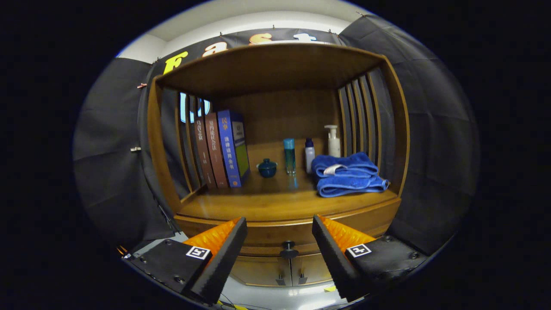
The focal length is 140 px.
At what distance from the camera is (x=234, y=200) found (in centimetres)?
33.0

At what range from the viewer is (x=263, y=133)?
54.9cm

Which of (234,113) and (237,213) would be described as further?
(234,113)

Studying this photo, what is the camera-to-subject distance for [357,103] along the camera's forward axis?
0.363 m

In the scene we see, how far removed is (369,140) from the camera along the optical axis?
0.338m

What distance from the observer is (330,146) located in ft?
1.531

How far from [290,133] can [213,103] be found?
0.357 metres

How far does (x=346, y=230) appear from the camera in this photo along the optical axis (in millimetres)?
98

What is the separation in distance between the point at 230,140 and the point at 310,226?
32.8 centimetres

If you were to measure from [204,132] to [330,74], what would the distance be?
1.414 ft

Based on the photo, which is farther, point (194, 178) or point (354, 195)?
point (194, 178)

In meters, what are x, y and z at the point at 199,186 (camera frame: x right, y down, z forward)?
(-0.245, 0.092, 0.386)

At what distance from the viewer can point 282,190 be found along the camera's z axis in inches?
14.71

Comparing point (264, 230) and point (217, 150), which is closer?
point (264, 230)

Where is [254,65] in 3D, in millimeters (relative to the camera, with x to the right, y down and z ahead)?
(-56, -257, 255)

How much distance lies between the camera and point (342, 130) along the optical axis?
0.512 meters

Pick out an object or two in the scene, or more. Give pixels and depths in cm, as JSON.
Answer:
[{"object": "wooden counter", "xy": [258, 206], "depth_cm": 29.3}, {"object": "closed wooden drawer", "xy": [284, 234], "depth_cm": 23.3}]

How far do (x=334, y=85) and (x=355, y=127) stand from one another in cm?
20.3
